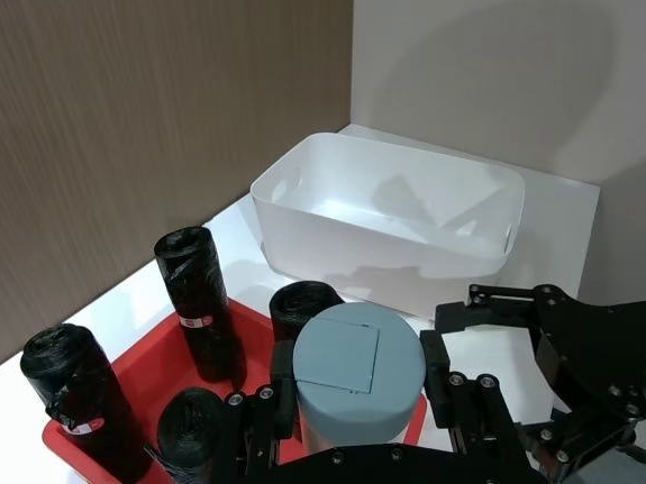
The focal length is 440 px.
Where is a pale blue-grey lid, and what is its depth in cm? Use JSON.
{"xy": [354, 363], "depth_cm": 16.6}
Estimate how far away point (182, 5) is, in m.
0.508
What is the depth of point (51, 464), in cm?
37.6
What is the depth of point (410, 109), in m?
0.862
